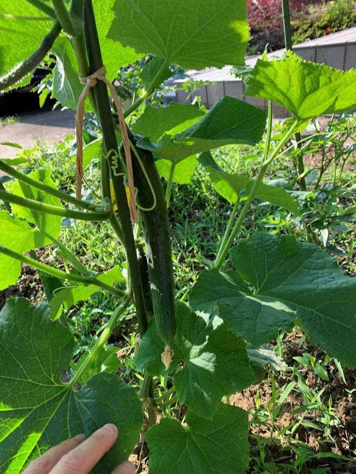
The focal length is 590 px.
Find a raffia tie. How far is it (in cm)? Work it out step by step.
Location: (123, 133)
Endpoints: (90, 76), (134, 221)
Size in pixels = sqrt((134 - 90)^2 + (221 - 76)^2) = 152 px
Actual size ≈ 13.5 cm
Distance = focal length * actual size / size in pixels = 590 * 13.5 / 152 = 52.4 cm
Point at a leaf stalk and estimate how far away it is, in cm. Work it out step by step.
Location: (100, 340)
Endpoints: (72, 385), (128, 297)
Size in pixels = sqrt((128 - 72)^2 + (385 - 297)^2) = 104 px
Actual size ≈ 11.3 cm
Distance = focal length * actual size / size in pixels = 590 * 11.3 / 104 = 64.1 cm
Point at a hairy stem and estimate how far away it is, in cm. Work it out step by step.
Location: (252, 195)
Endpoints: (215, 266), (295, 122)
Size in pixels = sqrt((295 - 215)^2 + (266 - 122)^2) = 165 px
Actual size ≈ 18.4 cm
Distance = focal length * actual size / size in pixels = 590 * 18.4 / 165 = 65.8 cm
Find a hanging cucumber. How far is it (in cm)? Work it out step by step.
Location: (156, 242)
Endpoints: (139, 136), (168, 366)
Size in pixels = sqrt((168 - 139)^2 + (366 - 136)^2) = 232 px
Actual size ≈ 23.7 cm
Distance = focal length * actual size / size in pixels = 590 * 23.7 / 232 = 60.3 cm
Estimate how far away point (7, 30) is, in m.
0.604
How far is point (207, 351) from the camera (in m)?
0.645
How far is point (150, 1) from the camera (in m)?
0.531
